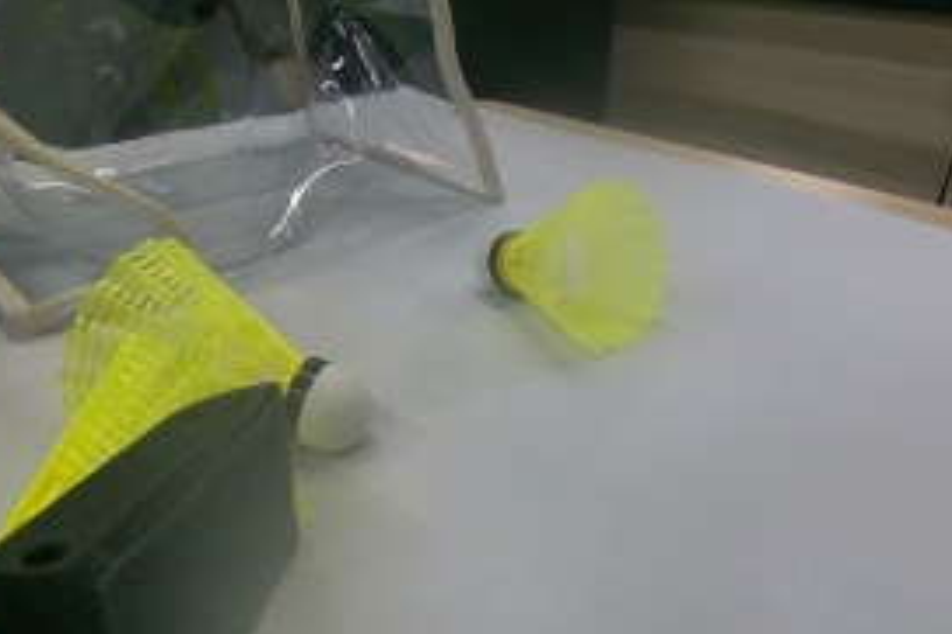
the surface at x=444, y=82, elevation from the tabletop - 7.0 cm.
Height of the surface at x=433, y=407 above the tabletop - 0.0 cm.
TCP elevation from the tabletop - 8.5 cm.
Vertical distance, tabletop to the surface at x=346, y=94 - 6.6 cm.
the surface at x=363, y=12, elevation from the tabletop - 10.4 cm.
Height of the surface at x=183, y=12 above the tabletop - 11.0 cm.
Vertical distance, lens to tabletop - 14.7 cm.
